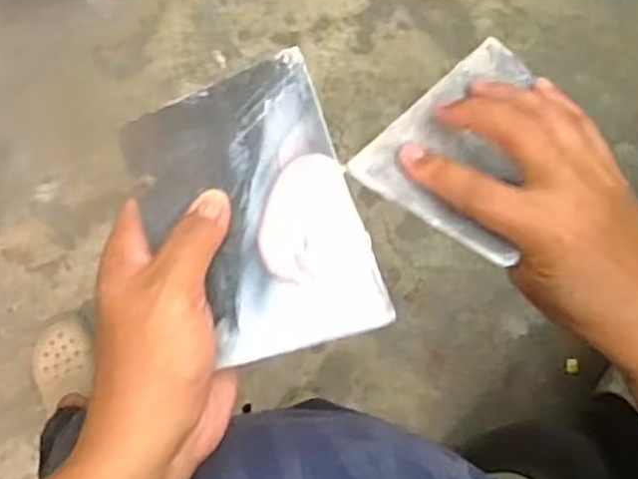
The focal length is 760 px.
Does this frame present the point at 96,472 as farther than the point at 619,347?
No

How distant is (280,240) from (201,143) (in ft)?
0.215

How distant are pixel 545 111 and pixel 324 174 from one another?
13.6 centimetres

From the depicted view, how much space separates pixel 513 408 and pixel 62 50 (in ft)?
3.763

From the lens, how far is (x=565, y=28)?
5.405ft

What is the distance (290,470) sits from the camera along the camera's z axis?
0.412 m

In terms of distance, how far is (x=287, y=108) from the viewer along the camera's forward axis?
371 millimetres

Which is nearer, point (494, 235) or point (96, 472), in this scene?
point (96, 472)

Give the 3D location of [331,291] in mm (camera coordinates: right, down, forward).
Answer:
(5, 23, 342)

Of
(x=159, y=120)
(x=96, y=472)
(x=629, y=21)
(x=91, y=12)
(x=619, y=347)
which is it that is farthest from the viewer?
(x=629, y=21)

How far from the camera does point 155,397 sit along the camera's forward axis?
0.314 meters

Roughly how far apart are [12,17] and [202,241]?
132.4 cm

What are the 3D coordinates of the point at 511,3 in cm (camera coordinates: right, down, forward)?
(40.7, -49.9, 164.9)

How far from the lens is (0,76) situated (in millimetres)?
1461

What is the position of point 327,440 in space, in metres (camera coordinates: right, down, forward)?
(0.005, 0.116, 0.443)

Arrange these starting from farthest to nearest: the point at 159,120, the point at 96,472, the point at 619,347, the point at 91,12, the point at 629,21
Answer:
1. the point at 629,21
2. the point at 91,12
3. the point at 619,347
4. the point at 159,120
5. the point at 96,472

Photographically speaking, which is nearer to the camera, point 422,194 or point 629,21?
point 422,194

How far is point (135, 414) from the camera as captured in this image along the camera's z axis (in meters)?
0.314

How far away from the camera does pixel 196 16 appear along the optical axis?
4.981 feet

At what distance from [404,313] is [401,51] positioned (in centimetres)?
53.4

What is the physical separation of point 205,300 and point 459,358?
128.0 cm

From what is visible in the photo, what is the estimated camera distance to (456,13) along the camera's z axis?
1.608 meters

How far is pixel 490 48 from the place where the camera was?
477 millimetres
